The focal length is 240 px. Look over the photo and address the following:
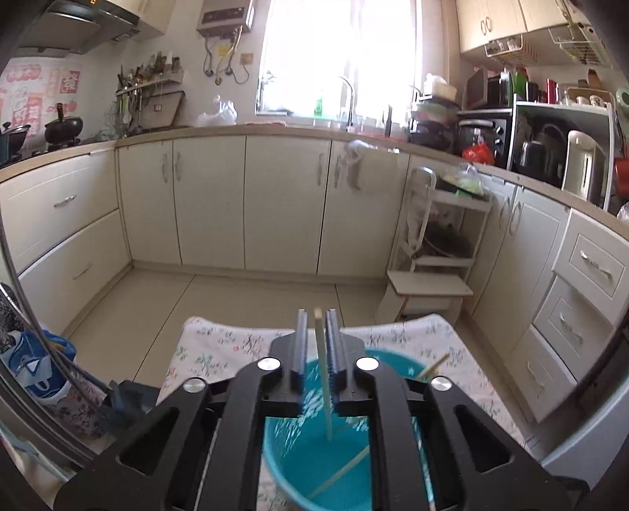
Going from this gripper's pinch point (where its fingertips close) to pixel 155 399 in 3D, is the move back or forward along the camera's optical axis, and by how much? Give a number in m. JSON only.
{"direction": "forward", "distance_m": 0.422}

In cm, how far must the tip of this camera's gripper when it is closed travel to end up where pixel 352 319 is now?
99.8

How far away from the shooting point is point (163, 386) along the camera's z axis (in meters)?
0.247

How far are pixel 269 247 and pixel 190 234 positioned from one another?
0.423 metres

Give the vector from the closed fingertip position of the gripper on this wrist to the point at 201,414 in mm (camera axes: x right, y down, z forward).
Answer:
(-33, 13, -75)

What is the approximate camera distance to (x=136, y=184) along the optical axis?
0.967 metres

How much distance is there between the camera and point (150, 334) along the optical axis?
0.820m

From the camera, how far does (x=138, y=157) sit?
0.906 m

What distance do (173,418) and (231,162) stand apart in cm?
107.8

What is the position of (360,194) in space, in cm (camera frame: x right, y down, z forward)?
(21.4, -27.5, 105.7)

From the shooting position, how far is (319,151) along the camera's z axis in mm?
969

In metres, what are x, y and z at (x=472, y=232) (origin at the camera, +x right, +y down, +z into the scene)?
(0.783, -0.114, 0.995)

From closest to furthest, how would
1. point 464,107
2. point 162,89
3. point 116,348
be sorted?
point 116,348 < point 162,89 < point 464,107

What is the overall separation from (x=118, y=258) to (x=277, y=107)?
4.393 ft

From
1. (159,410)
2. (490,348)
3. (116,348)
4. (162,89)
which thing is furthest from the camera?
(162,89)

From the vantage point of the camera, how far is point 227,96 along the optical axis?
1259 millimetres

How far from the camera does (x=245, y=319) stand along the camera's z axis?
3.306ft

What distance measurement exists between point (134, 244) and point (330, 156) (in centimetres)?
117.0

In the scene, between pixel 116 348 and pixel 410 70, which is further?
pixel 410 70

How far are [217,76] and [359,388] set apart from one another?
1764 millimetres

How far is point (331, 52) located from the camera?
46.21 inches

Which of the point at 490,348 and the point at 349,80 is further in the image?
the point at 349,80

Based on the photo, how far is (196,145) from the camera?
0.920m

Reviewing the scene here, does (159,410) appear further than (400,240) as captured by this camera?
No

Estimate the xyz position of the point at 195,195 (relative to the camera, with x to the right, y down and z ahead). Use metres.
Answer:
(-0.555, -0.284, 1.029)

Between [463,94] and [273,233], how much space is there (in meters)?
1.590

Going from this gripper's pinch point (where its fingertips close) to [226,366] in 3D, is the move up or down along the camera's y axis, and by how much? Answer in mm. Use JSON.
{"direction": "down", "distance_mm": 124}
